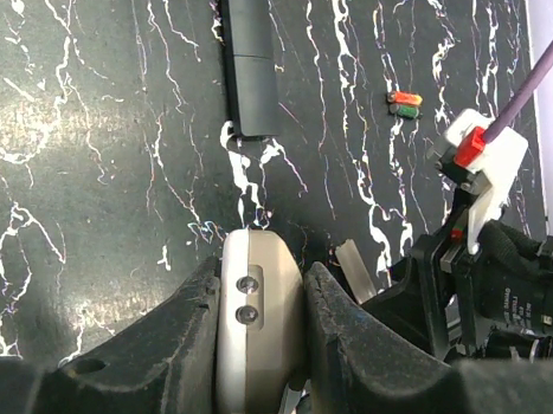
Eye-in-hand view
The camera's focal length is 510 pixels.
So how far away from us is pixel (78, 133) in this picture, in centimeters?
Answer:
28.7
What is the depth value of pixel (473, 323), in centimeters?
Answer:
33.0
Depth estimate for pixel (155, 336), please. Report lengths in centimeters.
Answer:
8.8
